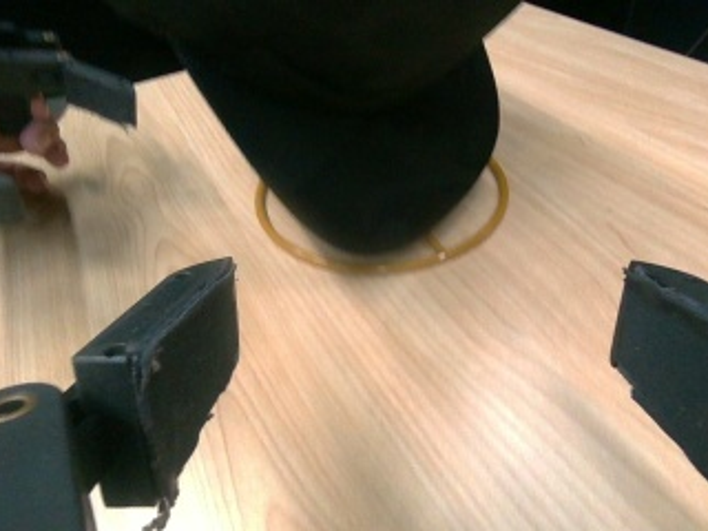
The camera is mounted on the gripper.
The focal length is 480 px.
Question: Is the point at (419, 419) or is the point at (397, 226) the farther one from the camera?
Answer: point at (397, 226)

Question: Could you figure out which of the point at (160, 160) and the cap at pixel (352, 122) is farther away?
Answer: point at (160, 160)

Question: Can you tell how far the point at (125, 222) is from the camera, in cm? Number only.
Answer: 30.9

Question: what is distance between the cap at pixel (352, 122) and the point at (671, 262)
I need it in cm. Number only.
Answer: 18.2

Question: How far away from the viewer does the point at (220, 211) sit, in cm? Number only.
Answer: 30.9

Question: Checking: how far is the point at (419, 419) from the point at (397, 226), in cm? Number only.
Answer: 9.1

Question: How far do you reckon the point at (133, 430) is from the point at (160, 160), in cm? Number only.
Answer: 33.3

Question: I'd like to know which is nearer the camera: the point at (671, 262) or the point at (133, 430).
Answer: point at (133, 430)

